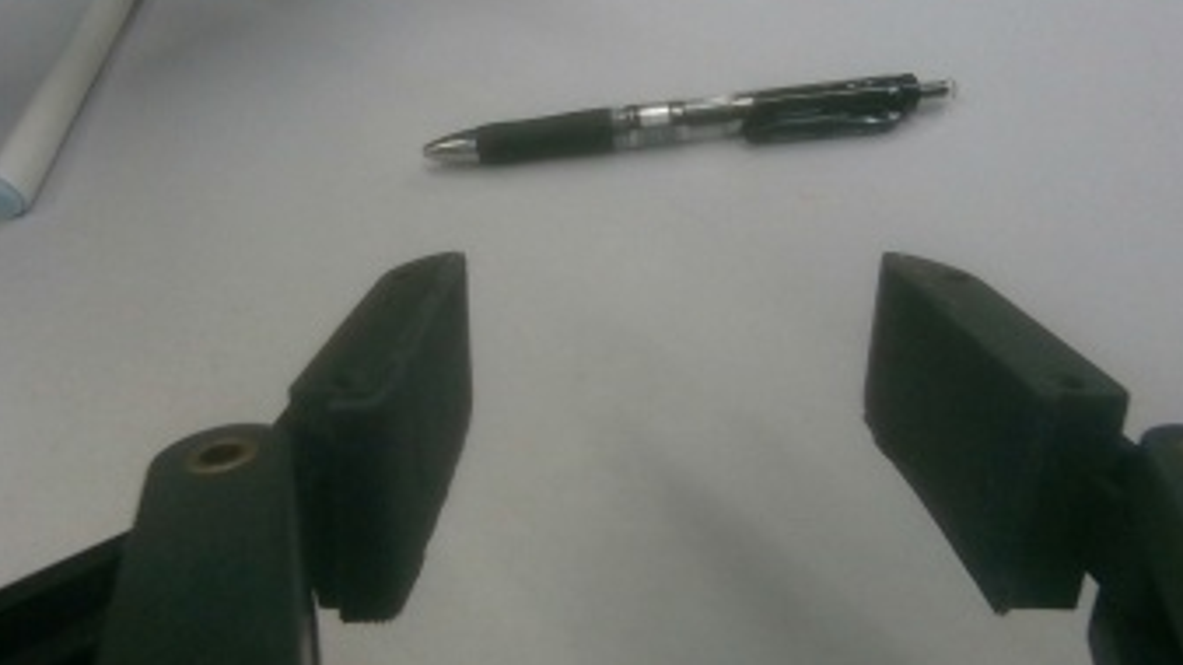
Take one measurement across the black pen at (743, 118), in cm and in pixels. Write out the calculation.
True span: about 15.3 cm
Endpoints: (425, 154), (950, 96)
Span in the image = sqrt((950 - 425)^2 + (154 - 96)^2) = 528 px
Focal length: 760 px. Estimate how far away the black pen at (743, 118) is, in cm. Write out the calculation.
Distance from the camera = focal length * true span / span in the image = 760 * 15.3 / 528 = 22.0 cm
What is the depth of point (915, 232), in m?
0.189
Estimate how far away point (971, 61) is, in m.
0.231
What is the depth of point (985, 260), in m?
0.180
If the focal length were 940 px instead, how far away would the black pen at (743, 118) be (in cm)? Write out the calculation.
Distance from the camera = focal length * true span / span in the image = 940 * 15.3 / 528 = 27.2 cm
